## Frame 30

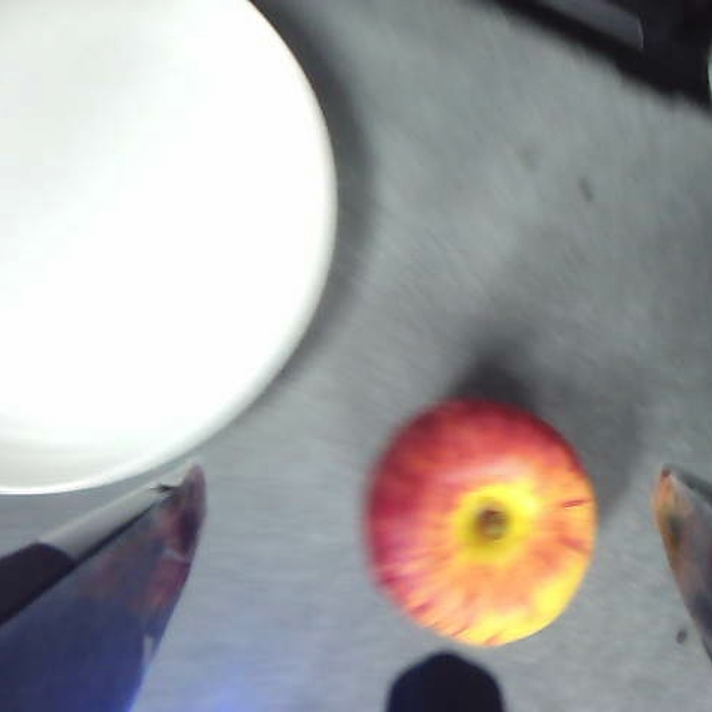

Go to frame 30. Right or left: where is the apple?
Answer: Right.
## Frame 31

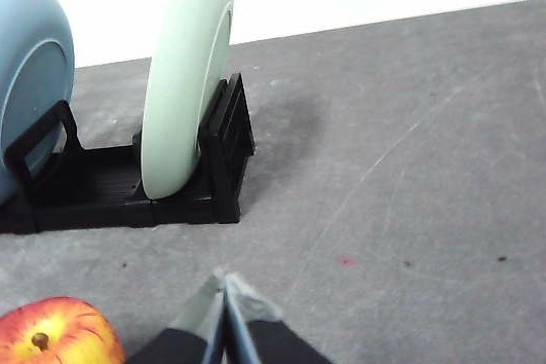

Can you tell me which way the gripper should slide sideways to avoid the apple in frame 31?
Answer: Right.
